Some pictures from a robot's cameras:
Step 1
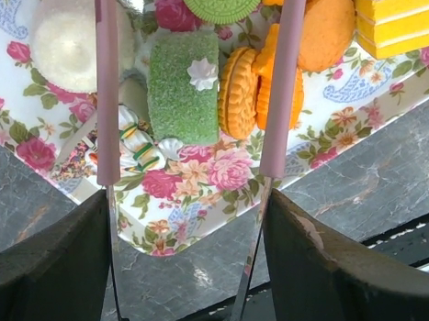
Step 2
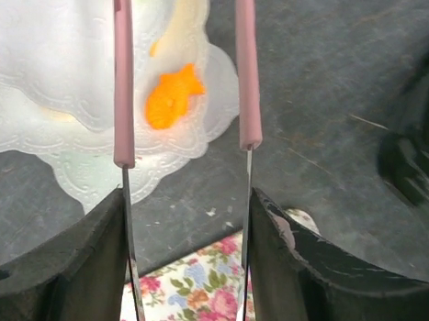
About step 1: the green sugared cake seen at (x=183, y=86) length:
0.056 metres.
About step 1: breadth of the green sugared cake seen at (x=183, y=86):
0.033 metres.
